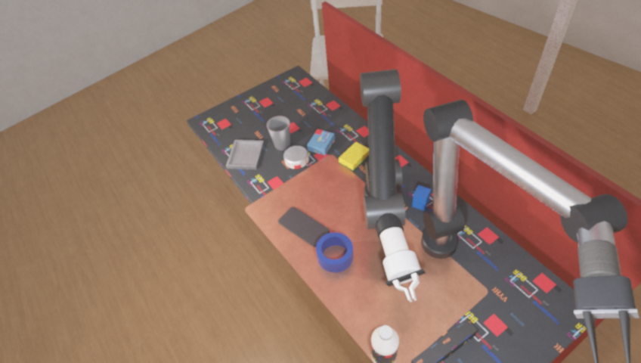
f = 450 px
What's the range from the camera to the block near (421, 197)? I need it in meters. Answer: It's roughly 1.36 m from the lens.
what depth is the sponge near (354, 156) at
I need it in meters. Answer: About 1.53 m from the camera.
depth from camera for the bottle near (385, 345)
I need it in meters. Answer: 1.02 m.
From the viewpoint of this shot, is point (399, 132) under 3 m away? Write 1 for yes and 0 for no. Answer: 1
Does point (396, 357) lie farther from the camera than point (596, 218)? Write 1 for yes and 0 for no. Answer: 1
